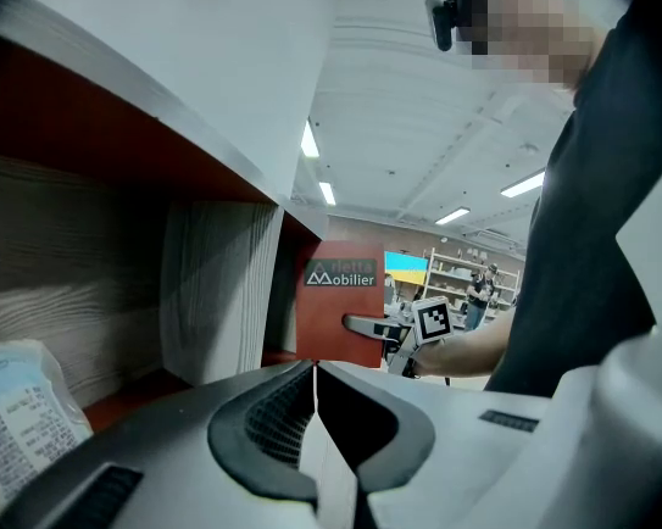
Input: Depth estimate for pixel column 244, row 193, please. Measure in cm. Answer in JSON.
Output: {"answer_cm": 11}
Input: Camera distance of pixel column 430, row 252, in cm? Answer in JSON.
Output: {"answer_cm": 429}
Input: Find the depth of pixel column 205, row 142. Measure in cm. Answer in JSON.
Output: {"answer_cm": 6}
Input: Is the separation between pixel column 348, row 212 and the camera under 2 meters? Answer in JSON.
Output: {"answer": false}
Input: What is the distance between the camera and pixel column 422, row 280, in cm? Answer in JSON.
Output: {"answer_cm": 410}
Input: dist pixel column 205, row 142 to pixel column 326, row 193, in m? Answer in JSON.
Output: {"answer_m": 3.92}
